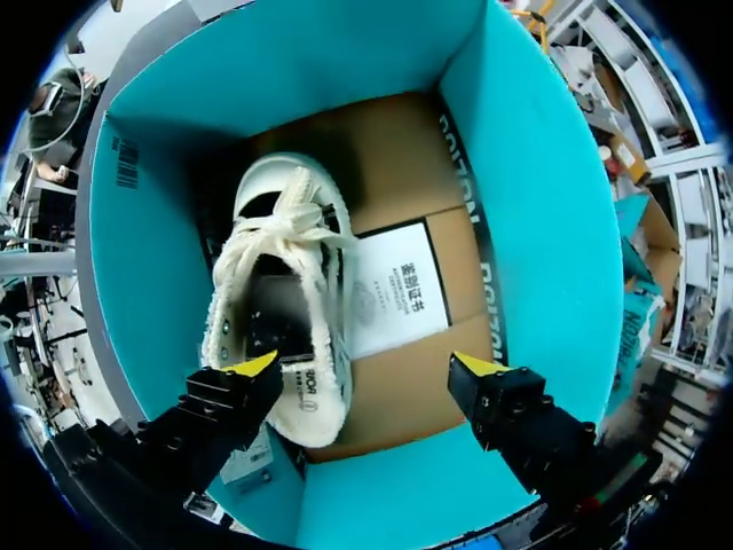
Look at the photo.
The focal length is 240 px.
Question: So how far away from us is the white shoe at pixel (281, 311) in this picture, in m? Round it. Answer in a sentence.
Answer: The white shoe at pixel (281, 311) is at a depth of 0.15 m.

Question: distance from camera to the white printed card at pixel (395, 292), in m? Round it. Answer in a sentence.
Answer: In this image, the depth of the white printed card at pixel (395, 292) is roughly 0.23 m.

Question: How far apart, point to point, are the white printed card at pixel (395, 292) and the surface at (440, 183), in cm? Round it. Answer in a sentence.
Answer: The real-world distance between the white printed card at pixel (395, 292) and the surface at (440, 183) is approximately 12 cm.

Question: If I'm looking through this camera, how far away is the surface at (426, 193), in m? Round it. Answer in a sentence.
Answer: The surface at (426, 193) appears at a camera distance of 0.22 m.

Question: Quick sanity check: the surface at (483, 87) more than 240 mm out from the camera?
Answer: No.

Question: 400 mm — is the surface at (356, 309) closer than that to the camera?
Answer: Yes.

